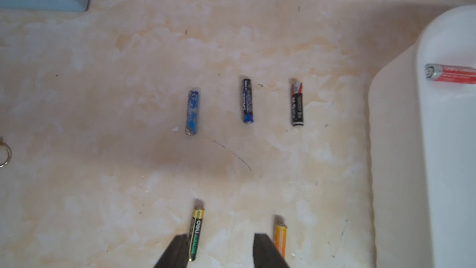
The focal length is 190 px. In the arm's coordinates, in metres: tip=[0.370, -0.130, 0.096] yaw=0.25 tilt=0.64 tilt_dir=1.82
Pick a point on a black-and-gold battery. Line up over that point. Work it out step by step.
Black-and-gold battery: pixel (199, 210)
Where the gripper would land: (219, 210)
Error right in the picture ≈ -0.019 m
Error up in the picture ≈ 0.001 m
Picture right, in the arm's axes = (cos(yaw), sin(yaw)) = (cos(0.25), sin(0.25)) = (0.969, 0.247)
Picture up, in the arm's axes = (-sin(yaw), cos(yaw)) = (-0.247, 0.969)
Move = error right × picture right + error up × picture up = -0.019 × (0.969, 0.247) + 0.001 × (-0.247, 0.969) = (-0.019, -0.004) m
Target = tip + move = (0.370, -0.130) + (-0.019, -0.004) = (0.351, -0.134) m
Length of the move = √((-0.019)² + (-0.004)²) = 0.019 m
Lined up already (within 0.02 m)? 0.019 < 0.02, so yes
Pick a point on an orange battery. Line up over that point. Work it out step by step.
Orange battery: pixel (280, 234)
Where the gripper would land: (219, 210)
Error right in the picture ≈ 0.056 m
Error up in the picture ≈ -0.018 m
Picture right, in the arm's axes = (cos(yaw), sin(yaw)) = (cos(0.25), sin(0.25)) = (0.969, 0.247)
Picture up, in the arm's axes = (-sin(yaw), cos(yaw)) = (-0.247, 0.969)
Move = error right × picture right + error up × picture up = 0.056 × (0.969, 0.247) + (-0.018) × (-0.247, 0.969) = (0.059, -0.004) m
Target = tip + move = (0.370, -0.130) + (0.059, -0.004) = (0.429, -0.134) m
Length of the move = √(0.059² + (-0.004)²) = 0.059 m
Lined up already (within 0.02 m)? 0.059 ≥ 0.02, so no
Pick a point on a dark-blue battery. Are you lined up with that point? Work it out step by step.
Dark-blue battery: pixel (247, 83)
Where the gripper would land: (219, 210)
Error right in the picture ≈ 0.029 m
Error up in the picture ≈ 0.118 m
Picture right, in the arm's axes = (cos(yaw), sin(yaw)) = (cos(0.25), sin(0.25)) = (0.969, 0.247)
Picture up, in the arm's axes = (-sin(yaw), cos(yaw)) = (-0.247, 0.969)
Move = error right × picture right + error up × picture up = 0.029 × (0.969, 0.247) + 0.118 × (-0.247, 0.969) = (-0.001, 0.122) m
Target = tip + move = (0.370, -0.130) + (-0.001, 0.122) = (0.369, -0.008) m
Length of the move = √((-0.001)² + 0.122²) = 0.122 m
Lined up (within 0.02 m)? 0.122 ≥ 0.02, so no
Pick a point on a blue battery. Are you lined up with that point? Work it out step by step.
Blue battery: pixel (193, 97)
Where the gripper would land: (219, 210)
Error right in the picture ≈ -0.026 m
Error up in the picture ≈ 0.105 m
Picture right, in the arm's axes = (cos(yaw), sin(yaw)) = (cos(0.25), sin(0.25)) = (0.969, 0.247)
Picture up, in the arm's axes = (-sin(yaw), cos(yaw)) = (-0.247, 0.969)
Move = error right × picture right + error up × picture up = -0.026 × (0.969, 0.247) + 0.105 × (-0.247, 0.969) = (-0.051, 0.095) m
Target = tip + move = (0.370, -0.130) + (-0.051, 0.095) = (0.319, -0.035) m
Length of the move = √((-0.051)² + 0.095²) = 0.108 m
Lined up (within 0.02 m)? 0.108 ≥ 0.02, so no
